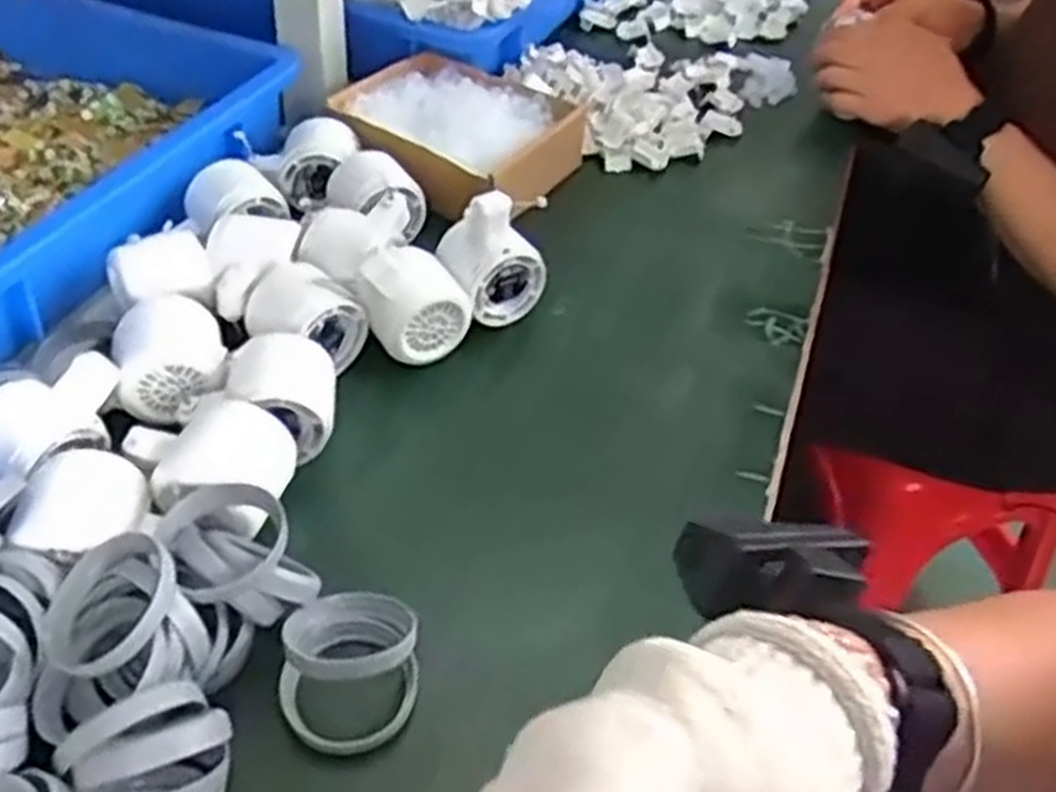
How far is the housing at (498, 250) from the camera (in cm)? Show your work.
Endpoints: (464, 209), (526, 315)
True size ≈ 7.6 cm
Apparent size = √((526 - 464)² + (315 - 209)²) = 123 px
Focal length ≈ 990 px
Distance from the camera = focal length · true size / apparent size = 990 · 7.6 / 123 = 61.2 cm
